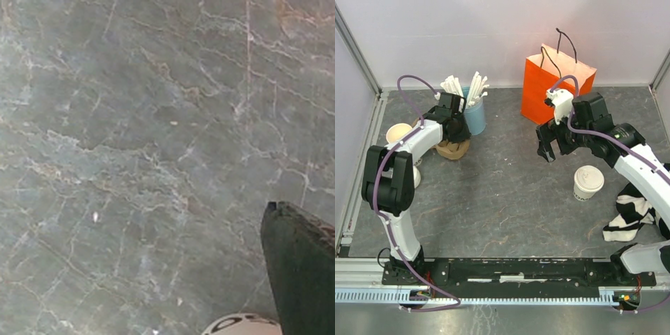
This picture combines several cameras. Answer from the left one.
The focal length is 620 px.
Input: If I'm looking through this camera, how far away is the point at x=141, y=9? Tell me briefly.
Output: Roughly 0.376 m from the viewpoint.
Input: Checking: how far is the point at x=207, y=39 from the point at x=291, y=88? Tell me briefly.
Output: That's roughly 0.059 m.
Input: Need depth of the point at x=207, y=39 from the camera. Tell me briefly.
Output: Its depth is about 0.379 m.
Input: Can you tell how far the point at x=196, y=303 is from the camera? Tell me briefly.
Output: 0.386 m or so.
